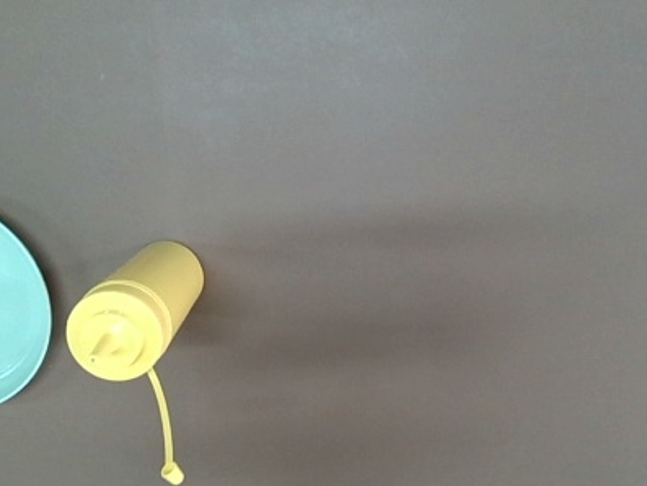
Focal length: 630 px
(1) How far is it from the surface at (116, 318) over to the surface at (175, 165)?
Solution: 18.8 centimeters
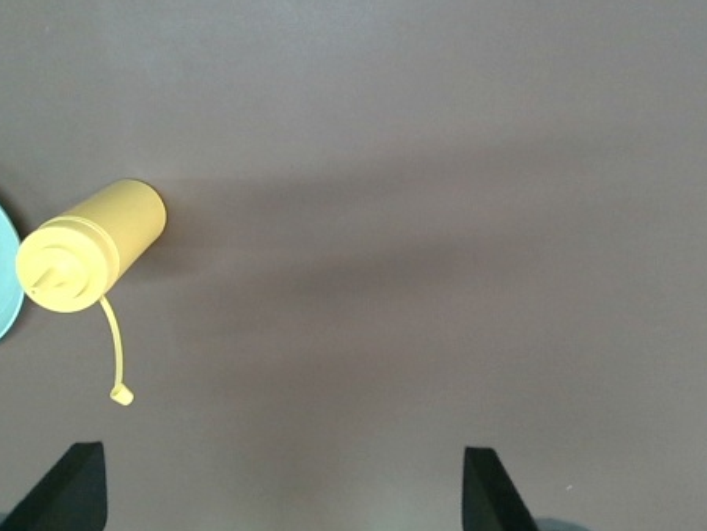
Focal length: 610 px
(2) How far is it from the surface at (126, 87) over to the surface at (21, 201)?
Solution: 14.9 centimeters
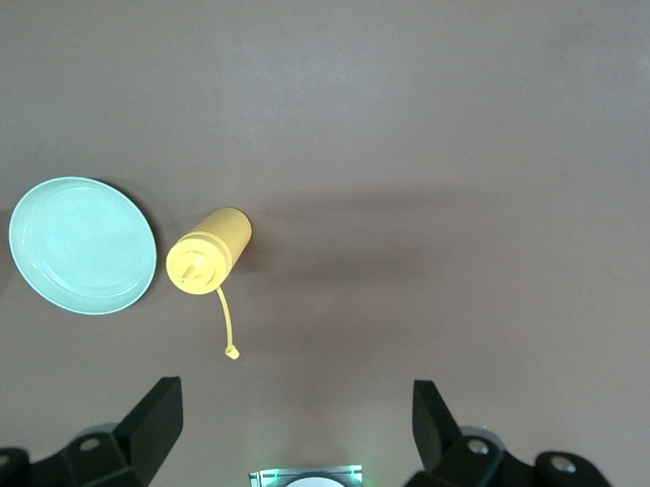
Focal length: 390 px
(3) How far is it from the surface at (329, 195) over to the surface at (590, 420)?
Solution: 59.2 centimeters
